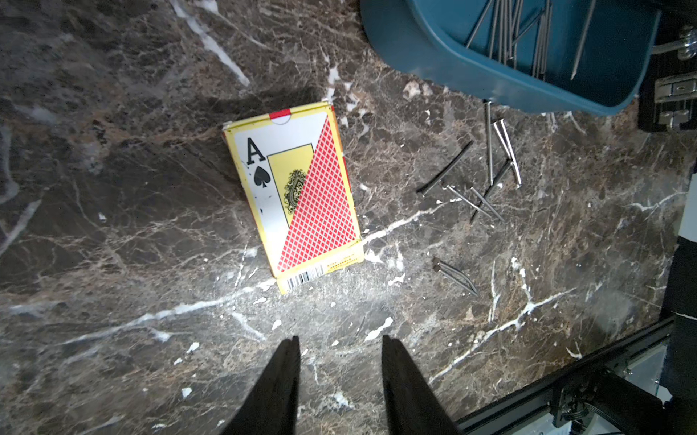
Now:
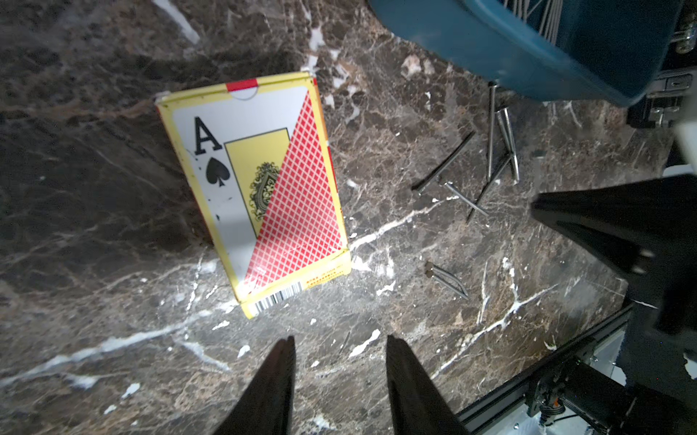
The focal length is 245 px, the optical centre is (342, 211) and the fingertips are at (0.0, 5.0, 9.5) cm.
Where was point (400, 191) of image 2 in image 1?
[406, 193]
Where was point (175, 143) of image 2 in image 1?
[234, 156]
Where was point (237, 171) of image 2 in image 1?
[276, 176]
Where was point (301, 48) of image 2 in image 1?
[322, 83]
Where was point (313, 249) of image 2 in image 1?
[332, 239]
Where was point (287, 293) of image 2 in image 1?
[312, 274]
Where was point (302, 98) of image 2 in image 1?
[323, 121]
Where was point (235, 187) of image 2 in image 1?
[273, 188]
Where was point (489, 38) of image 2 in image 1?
[468, 69]
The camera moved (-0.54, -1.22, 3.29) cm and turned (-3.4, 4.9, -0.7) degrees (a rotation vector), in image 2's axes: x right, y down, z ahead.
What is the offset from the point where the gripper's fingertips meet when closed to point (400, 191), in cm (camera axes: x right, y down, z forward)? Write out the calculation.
Same point in image 1: (406, 193)
Lens distortion: small
With the camera's turn undone = (406, 193) rotated by (3.4, -4.9, 0.7) degrees = (385, 179)
Disparity in x = 385 - 400 = -15 px
Pixels from centre = 385 - 342 = 43 px
Depth = (focal length × move right - pixels from centre × move ahead) / disparity = (245 × (-0.54) - 43 × 3.29) / (-15) = (-132.3 - 141.47) / (-15) = -273.77 / (-15) = 18.3 cm
Right of the camera = (x - centre x) × depth / focal length = (400 - 342) × 18.3 / 245 = 4.3 cm
Down from the camera = (y - centre y) × depth / focal length = (191 - 211) × 18.3 / 245 = -1.5 cm
From the fingertips = (right, down, depth) - fingertips = (4.3, -1.5, 18.3) - (0.0, 5.0, 9.5) = (4.3, -6.5, 8.8) cm
Would closing now pinch that exact spot? no
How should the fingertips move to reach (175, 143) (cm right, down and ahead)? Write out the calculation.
Same point in image 1: (234, 156)
Lens distortion: small
With the camera's turn undone = (234, 156) rotated by (3.4, -4.9, 0.7) degrees = (207, 136)
Disparity in x = 207 - 175 = 32 px
Pixels from centre = 207 - 342 = -135 px
Depth = (focal length × move right - pixels from centre × move ahead) / disparity = (245 × (-0.54) - (-135) × 3.29) / 32 = (-132.3 - (-444.15)) / 32 = 311.85 / 32 = 9.7 cm
Right of the camera ≈ -6.6 cm
Down from the camera ≈ -2.5 cm
From the fingertips = (right, down, depth) - fingertips = (-6.6, -2.5, 9.7) - (0.0, 5.0, 9.5) = (-6.6, -7.5, 0.2) cm
Would closing now pinch that exact spot? no
